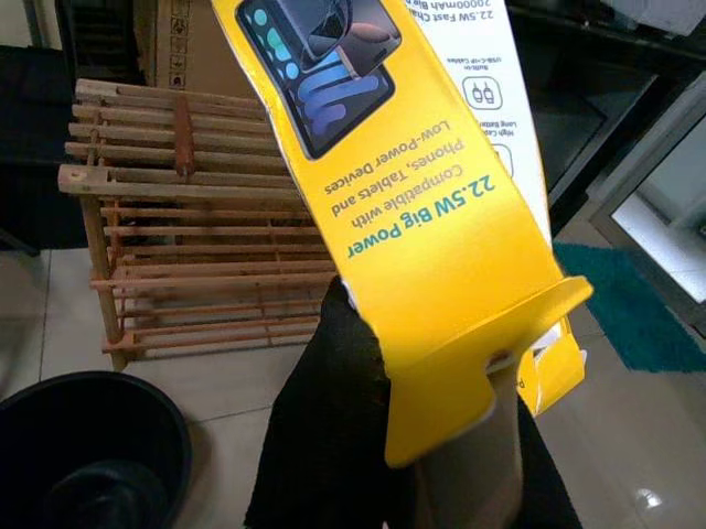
Out of point 288,115 and point 270,177, closest to the camera is point 288,115.
Looking through the camera, point 14,306 is about 866 mm away.
From the lens, the package at pixel 418,211 is about 76 mm away.
The camera sees point 351,42 at a depth of 88 mm.
